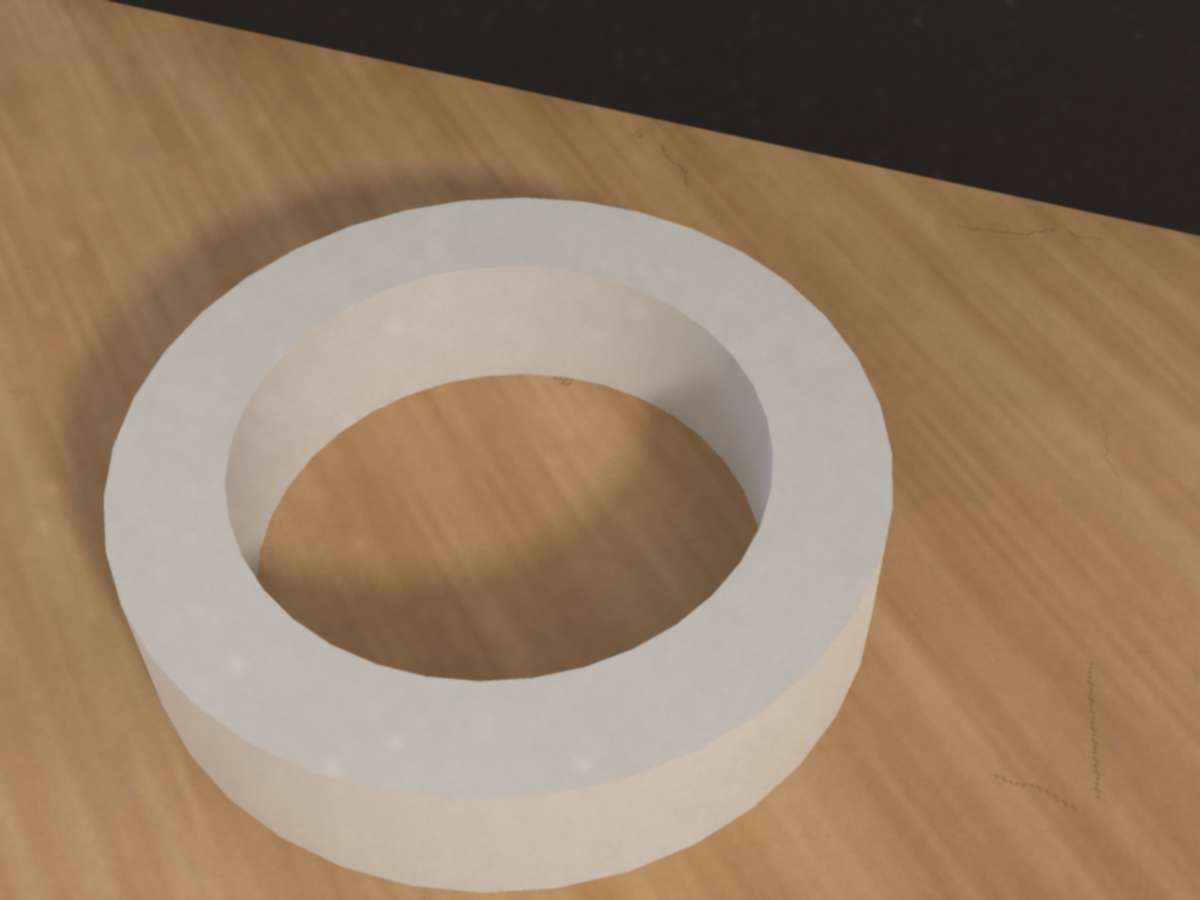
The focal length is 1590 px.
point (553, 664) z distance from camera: 8.9 inches
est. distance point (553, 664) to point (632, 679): 1.3 inches
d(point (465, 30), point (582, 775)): 6.8 inches
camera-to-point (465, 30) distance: 12.2 inches
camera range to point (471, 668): 8.9 inches
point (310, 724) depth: 7.6 inches
